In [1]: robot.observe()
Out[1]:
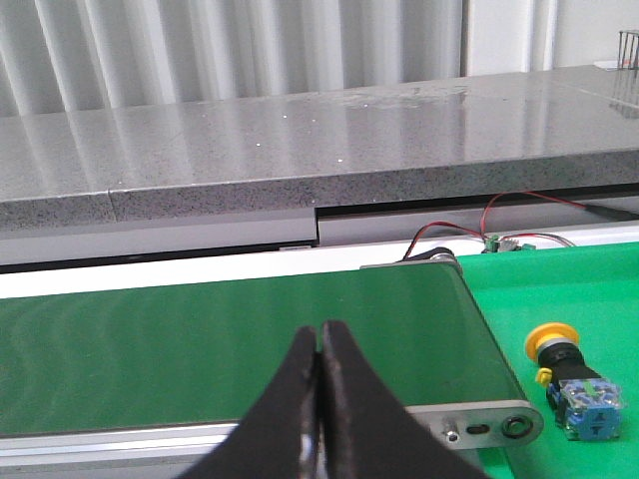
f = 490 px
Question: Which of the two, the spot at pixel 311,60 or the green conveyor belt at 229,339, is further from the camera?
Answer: The spot at pixel 311,60.

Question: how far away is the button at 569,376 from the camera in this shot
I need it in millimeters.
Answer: 321 millimetres.

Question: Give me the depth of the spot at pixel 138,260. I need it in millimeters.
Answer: 598 millimetres.

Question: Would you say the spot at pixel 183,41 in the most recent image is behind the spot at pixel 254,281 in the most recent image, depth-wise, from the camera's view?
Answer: Yes.

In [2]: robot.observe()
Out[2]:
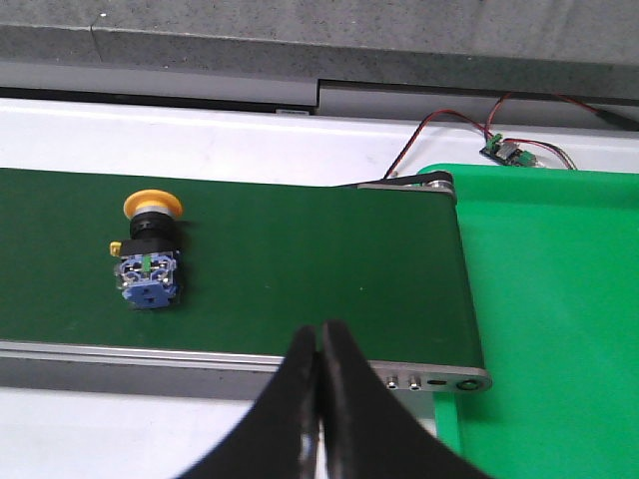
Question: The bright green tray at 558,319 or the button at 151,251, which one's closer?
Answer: The button.

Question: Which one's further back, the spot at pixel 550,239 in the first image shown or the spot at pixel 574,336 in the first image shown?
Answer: The spot at pixel 550,239 in the first image shown.

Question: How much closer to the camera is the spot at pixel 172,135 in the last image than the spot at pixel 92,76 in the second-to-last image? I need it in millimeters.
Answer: 637 millimetres.

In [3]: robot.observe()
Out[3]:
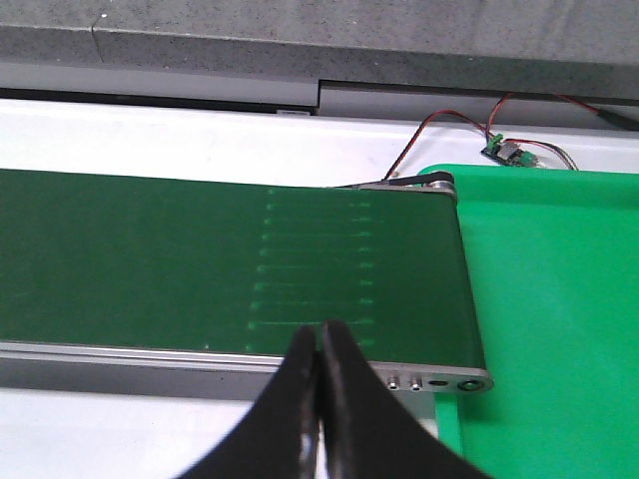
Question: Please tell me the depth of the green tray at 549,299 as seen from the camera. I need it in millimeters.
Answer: 406 millimetres.

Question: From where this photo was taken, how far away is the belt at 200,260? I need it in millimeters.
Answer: 342 millimetres.

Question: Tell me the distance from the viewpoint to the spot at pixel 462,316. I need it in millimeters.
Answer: 319 millimetres.

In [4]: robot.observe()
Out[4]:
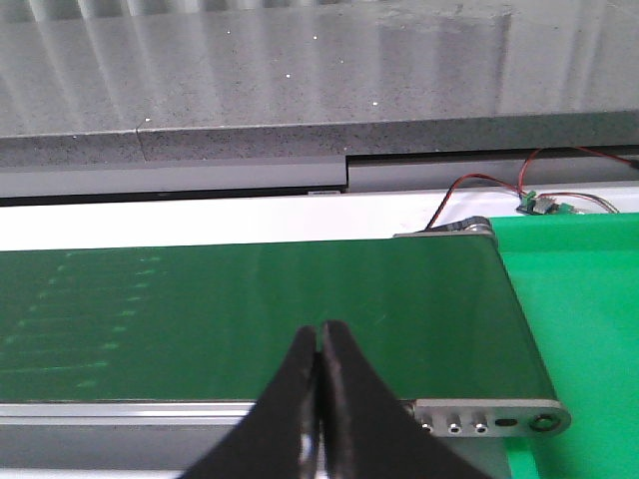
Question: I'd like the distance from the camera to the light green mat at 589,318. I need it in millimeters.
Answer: 389 millimetres.

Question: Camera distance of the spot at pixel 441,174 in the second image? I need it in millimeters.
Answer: 405 millimetres.

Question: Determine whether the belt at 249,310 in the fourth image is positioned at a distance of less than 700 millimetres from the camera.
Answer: Yes.

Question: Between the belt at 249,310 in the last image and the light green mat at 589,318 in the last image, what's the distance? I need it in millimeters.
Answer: 265 millimetres.

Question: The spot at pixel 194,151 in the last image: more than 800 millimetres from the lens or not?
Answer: No.

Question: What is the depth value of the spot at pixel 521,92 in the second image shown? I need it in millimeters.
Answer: 509 millimetres.

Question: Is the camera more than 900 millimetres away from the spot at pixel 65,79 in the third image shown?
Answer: No.

